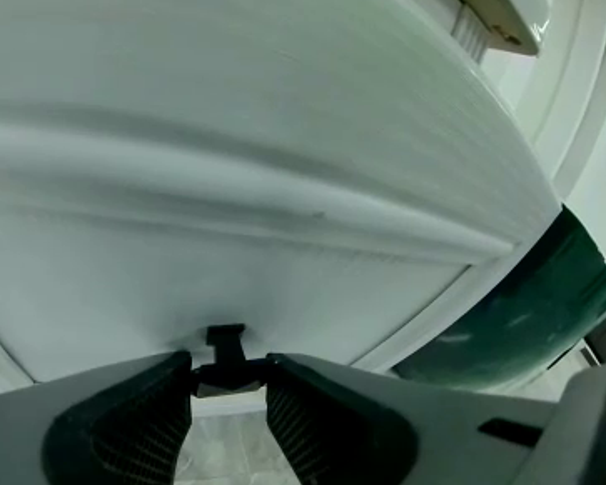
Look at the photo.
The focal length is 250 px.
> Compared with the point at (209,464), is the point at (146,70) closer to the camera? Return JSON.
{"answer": true}
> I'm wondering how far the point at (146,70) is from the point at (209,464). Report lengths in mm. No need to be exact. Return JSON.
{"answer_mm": 660}
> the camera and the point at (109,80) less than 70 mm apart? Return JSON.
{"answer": true}
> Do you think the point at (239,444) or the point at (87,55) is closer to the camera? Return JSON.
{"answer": "point at (87,55)"}
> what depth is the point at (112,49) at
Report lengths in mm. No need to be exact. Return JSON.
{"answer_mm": 29}
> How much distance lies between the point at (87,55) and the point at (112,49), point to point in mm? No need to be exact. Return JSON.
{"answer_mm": 5}
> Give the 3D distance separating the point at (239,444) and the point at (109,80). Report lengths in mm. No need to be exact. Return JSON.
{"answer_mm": 666}
